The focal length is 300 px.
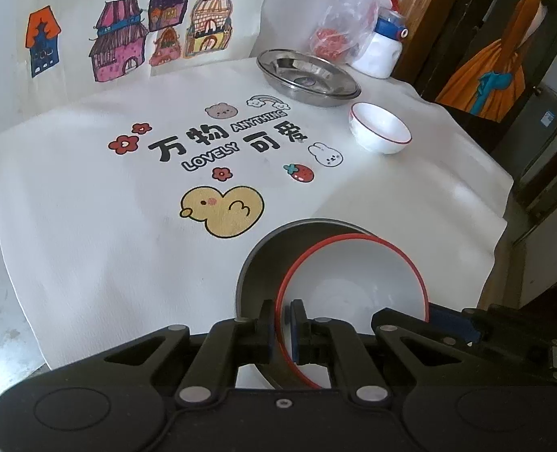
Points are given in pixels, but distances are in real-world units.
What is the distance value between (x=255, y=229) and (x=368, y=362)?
0.182m

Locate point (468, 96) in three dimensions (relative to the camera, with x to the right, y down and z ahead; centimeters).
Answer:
(70.9, -49.3, 89.4)

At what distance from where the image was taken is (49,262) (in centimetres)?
17.5

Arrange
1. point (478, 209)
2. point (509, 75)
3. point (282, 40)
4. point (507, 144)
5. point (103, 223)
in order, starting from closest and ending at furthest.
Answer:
point (103, 223) → point (478, 209) → point (282, 40) → point (509, 75) → point (507, 144)

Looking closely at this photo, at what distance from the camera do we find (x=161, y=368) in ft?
0.221

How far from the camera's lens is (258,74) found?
427 mm

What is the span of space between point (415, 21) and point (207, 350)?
2.460 ft

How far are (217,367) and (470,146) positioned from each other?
62.5cm

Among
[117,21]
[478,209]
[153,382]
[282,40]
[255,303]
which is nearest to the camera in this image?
[153,382]

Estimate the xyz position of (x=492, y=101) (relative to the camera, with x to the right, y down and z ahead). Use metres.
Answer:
(0.888, -0.529, 0.946)

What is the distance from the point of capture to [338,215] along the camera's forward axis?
11.08 inches

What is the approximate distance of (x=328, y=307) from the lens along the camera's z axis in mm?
165

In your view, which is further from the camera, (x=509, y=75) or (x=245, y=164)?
(x=509, y=75)

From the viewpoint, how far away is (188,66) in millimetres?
392

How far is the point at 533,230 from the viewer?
4.277 feet

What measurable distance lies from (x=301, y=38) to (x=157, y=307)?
563mm

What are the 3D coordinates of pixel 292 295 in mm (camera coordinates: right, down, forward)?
(7, 36, 155)

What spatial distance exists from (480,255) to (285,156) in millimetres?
264

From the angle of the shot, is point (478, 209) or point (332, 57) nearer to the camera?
point (478, 209)

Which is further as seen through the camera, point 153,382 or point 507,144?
point 507,144

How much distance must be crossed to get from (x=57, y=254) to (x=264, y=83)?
0.358 meters

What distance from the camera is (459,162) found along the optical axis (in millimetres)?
442

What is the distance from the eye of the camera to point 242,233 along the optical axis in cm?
24.0
